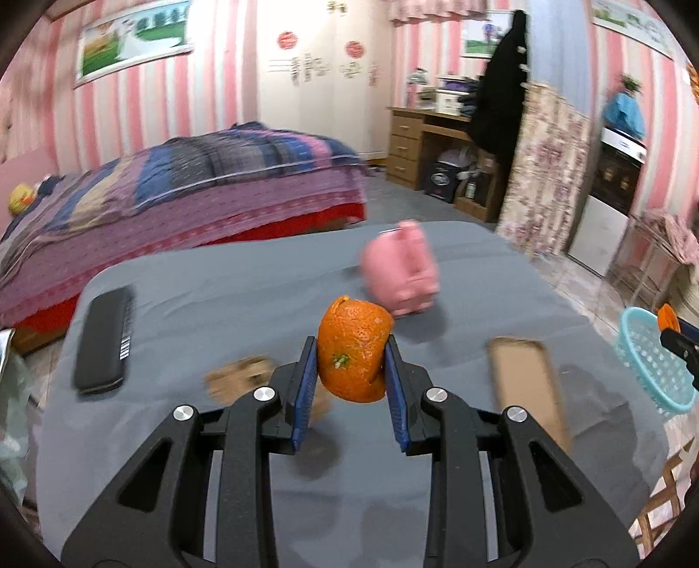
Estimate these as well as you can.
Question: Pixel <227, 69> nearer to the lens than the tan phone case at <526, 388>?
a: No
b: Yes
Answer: a

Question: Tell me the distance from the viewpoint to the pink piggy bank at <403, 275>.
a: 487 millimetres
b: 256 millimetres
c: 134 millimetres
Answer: b

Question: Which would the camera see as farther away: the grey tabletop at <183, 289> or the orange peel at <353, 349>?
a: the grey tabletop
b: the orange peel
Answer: a

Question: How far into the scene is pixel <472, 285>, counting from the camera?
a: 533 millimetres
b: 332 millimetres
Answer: b

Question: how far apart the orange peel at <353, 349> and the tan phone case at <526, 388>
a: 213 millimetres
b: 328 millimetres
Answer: a

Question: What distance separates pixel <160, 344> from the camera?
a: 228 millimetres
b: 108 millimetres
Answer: a

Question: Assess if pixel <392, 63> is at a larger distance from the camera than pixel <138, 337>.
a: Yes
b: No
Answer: a

